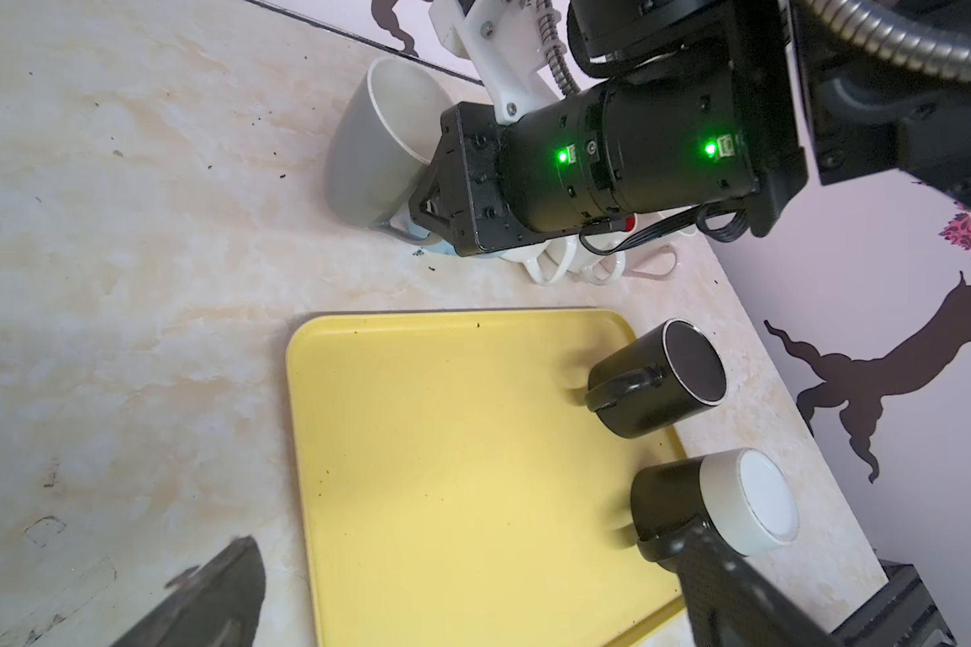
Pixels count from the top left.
Operator: Reading the photo left to right like a line of English text, do you come to the black mug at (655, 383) before or after the photo's centre?
Robot: After
Operator: Would rotating the camera to the left push the black mug further from the centre of view?
Robot: Yes
